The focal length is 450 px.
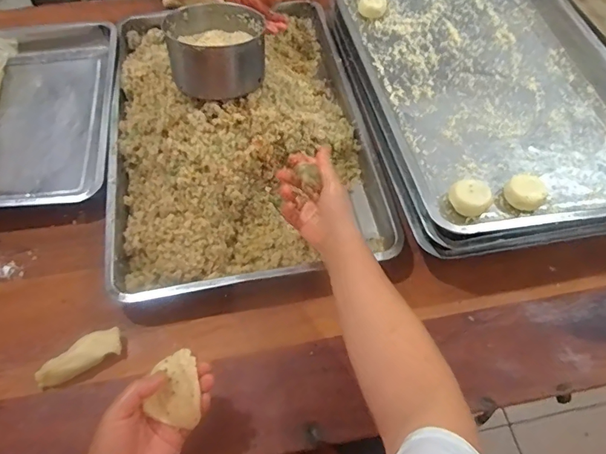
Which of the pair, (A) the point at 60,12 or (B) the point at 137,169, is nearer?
(B) the point at 137,169

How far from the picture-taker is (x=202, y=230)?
58.4 centimetres

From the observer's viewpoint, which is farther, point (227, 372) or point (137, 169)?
point (137, 169)

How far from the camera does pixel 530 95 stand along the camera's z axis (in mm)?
733

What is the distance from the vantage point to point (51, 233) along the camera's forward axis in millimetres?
654

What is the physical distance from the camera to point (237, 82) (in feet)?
2.047

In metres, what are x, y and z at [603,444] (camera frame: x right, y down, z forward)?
(0.748, 0.543, 1.111)

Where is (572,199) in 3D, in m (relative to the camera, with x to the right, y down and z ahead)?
(0.371, -0.038, 0.613)

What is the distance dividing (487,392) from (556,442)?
85.7 centimetres

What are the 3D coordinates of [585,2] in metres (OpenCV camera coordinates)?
(0.644, -0.514, 1.018)

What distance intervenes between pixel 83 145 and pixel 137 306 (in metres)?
0.314

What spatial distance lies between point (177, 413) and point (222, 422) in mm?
86

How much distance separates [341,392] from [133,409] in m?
0.237

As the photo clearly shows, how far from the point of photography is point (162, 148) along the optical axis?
0.621 meters

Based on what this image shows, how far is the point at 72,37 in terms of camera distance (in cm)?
85.5

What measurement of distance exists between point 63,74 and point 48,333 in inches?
20.43

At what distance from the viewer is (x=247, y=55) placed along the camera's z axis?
23.81 inches

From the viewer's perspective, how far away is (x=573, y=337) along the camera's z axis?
57.8 centimetres

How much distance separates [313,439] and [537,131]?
558 millimetres

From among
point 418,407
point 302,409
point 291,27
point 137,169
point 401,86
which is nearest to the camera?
point 418,407

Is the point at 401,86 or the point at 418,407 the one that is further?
the point at 401,86

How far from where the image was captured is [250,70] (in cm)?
62.7

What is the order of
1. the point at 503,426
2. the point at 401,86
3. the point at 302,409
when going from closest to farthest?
the point at 302,409 < the point at 401,86 < the point at 503,426
